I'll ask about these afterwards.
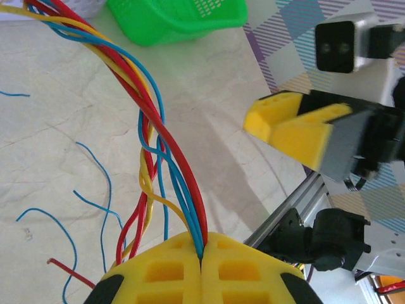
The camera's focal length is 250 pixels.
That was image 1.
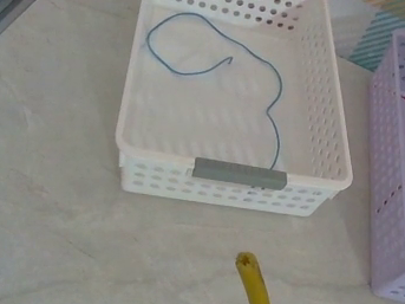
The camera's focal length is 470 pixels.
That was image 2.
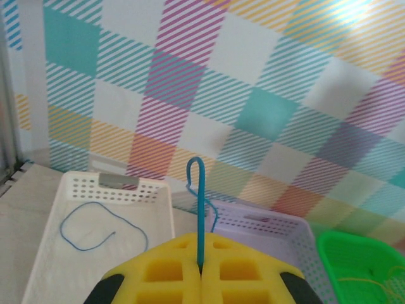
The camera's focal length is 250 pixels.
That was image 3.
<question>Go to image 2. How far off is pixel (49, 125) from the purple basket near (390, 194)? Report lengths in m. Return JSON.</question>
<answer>{"value_m": 0.34}</answer>
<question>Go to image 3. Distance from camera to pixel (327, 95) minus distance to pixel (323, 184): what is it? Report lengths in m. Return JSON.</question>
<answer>{"value_m": -0.12}</answer>
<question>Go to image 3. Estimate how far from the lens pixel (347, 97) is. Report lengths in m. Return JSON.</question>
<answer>{"value_m": 0.41}</answer>
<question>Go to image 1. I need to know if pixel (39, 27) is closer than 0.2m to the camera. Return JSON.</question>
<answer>{"value": false}</answer>
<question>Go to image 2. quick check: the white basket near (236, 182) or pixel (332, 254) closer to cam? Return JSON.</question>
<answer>{"value": "white basket near (236, 182)"}</answer>
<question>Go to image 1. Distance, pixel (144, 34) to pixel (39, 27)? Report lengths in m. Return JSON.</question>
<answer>{"value_m": 0.13}</answer>
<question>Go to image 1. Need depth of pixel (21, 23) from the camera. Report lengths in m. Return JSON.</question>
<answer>{"value_m": 0.28}</answer>
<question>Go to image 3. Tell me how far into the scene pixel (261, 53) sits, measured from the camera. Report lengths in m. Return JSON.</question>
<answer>{"value_m": 0.38}</answer>
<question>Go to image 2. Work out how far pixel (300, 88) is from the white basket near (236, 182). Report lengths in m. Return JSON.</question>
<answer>{"value_m": 0.22}</answer>
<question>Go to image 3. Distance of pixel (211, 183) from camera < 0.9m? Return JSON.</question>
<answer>{"value": true}</answer>
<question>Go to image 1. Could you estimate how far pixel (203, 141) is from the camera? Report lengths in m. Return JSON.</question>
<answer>{"value_m": 0.43}</answer>
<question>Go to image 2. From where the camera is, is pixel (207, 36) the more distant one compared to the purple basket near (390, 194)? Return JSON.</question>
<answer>{"value": true}</answer>
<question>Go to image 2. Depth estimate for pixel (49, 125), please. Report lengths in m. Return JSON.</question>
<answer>{"value_m": 0.47}</answer>
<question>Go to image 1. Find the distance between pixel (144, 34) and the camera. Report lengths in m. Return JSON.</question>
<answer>{"value_m": 0.35}</answer>
